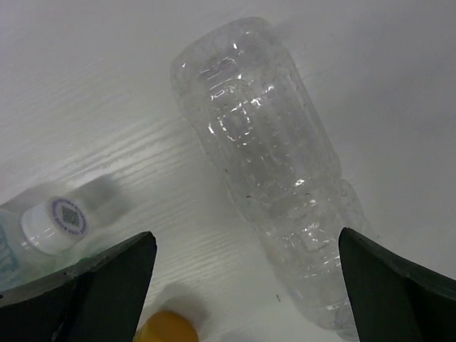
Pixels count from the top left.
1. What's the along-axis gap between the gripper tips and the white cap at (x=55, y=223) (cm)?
1.9cm.
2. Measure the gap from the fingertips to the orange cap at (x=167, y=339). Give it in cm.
10.7cm.
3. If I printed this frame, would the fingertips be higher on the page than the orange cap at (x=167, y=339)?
Yes.
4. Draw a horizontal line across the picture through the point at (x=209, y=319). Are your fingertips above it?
Yes.
